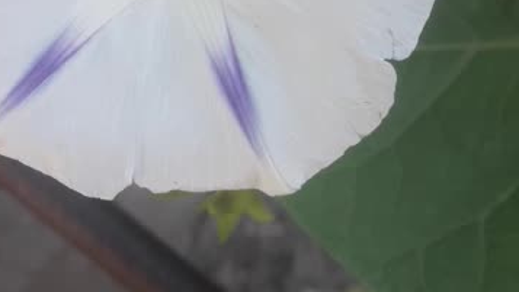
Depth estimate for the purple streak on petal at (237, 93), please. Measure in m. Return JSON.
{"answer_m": 0.18}
